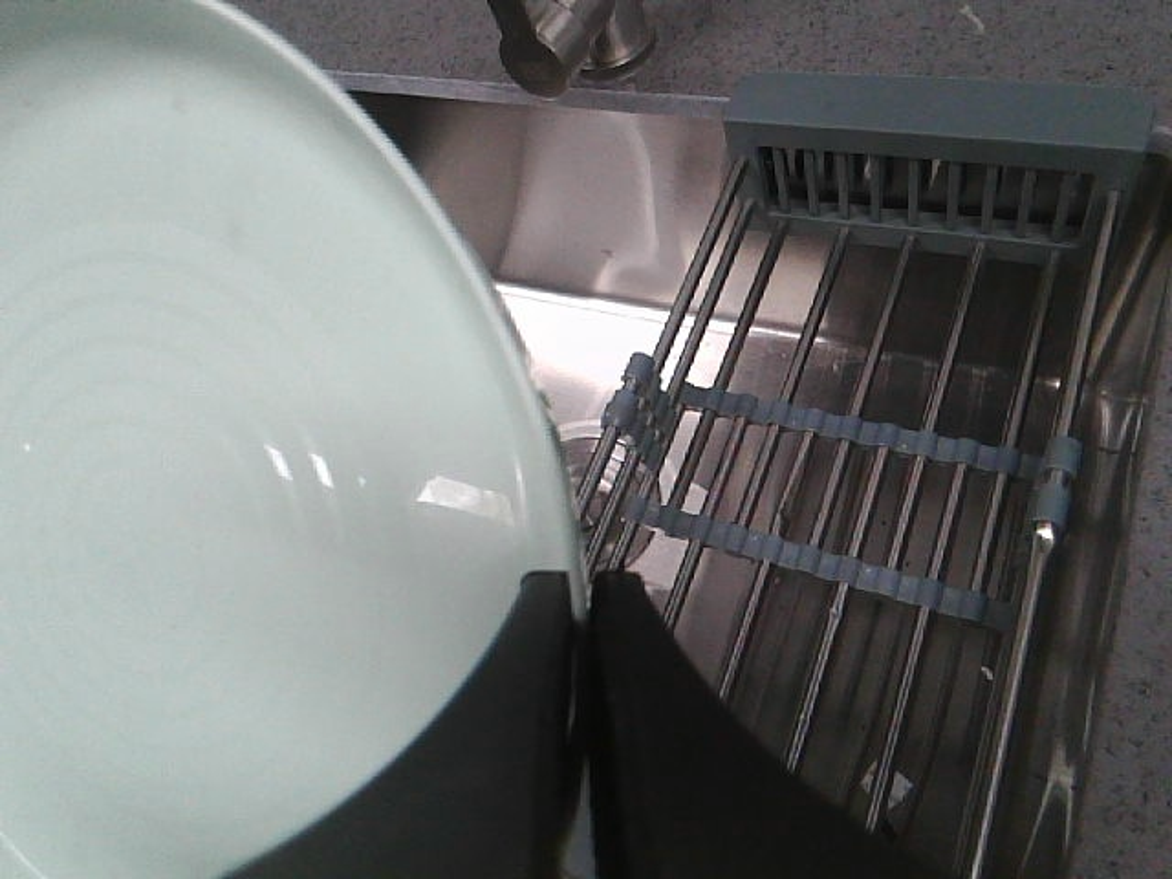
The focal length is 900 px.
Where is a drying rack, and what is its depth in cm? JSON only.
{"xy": [978, 174], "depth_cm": 43.5}
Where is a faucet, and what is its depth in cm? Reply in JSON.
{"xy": [552, 37], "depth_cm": 45.0}
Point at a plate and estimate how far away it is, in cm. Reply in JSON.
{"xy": [282, 477], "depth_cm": 15.4}
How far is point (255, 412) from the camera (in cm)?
15.5
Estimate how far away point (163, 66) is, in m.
0.148
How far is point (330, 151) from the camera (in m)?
0.143
